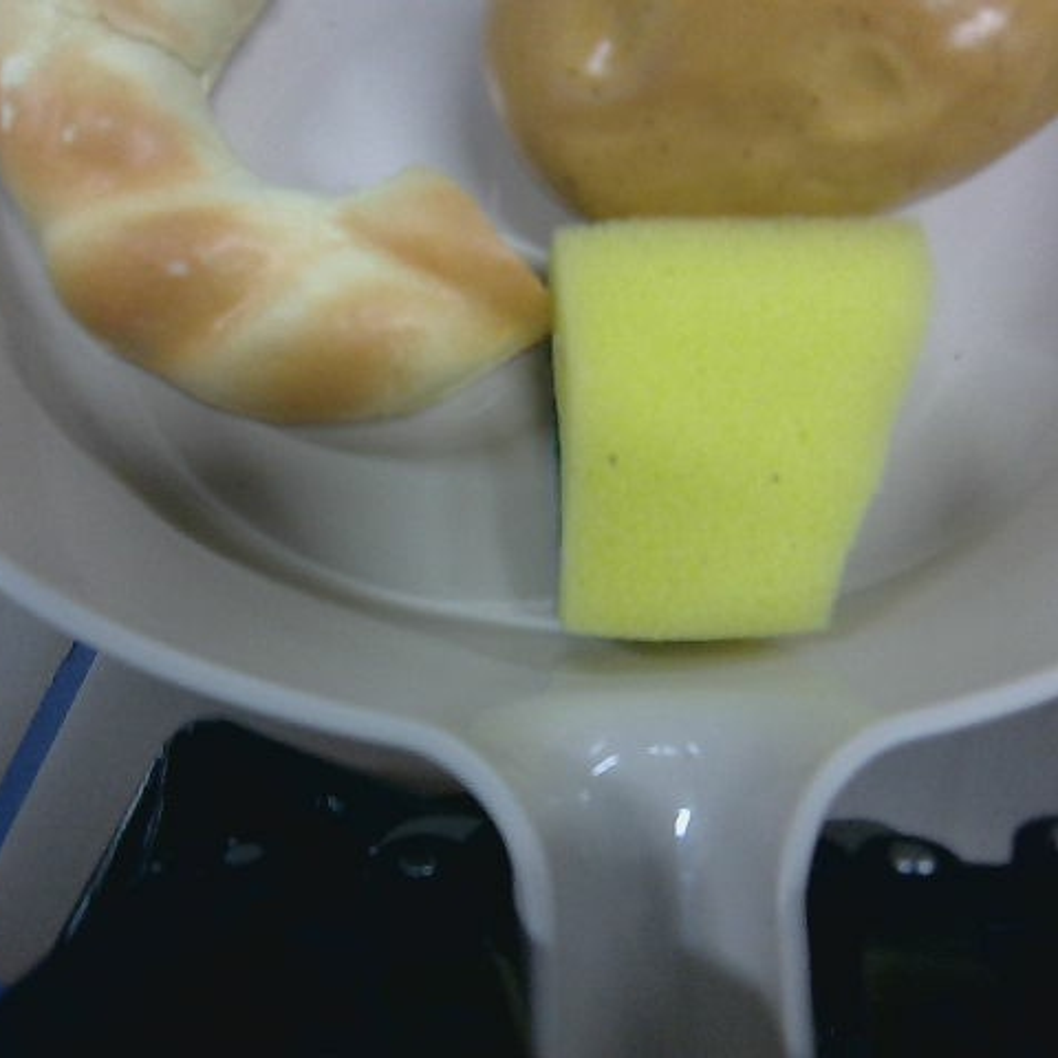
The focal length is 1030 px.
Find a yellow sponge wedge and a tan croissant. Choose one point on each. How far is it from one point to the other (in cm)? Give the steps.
Yellow sponge wedge: pixel (735, 353), depth ≈ 14.1 cm
Tan croissant: pixel (283, 303), depth ≈ 14.6 cm
Difference in the image plane ≈ 6.3 cm
Depth difference = 14.6 − 14.1 = 0.5 cm
Straight-line distance = √(difference in the image plane² + depth difference²) = √(6.3² + 0.5²) = 6.3 cm
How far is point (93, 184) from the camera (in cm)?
14.8
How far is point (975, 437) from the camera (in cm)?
17.6
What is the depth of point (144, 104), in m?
0.149
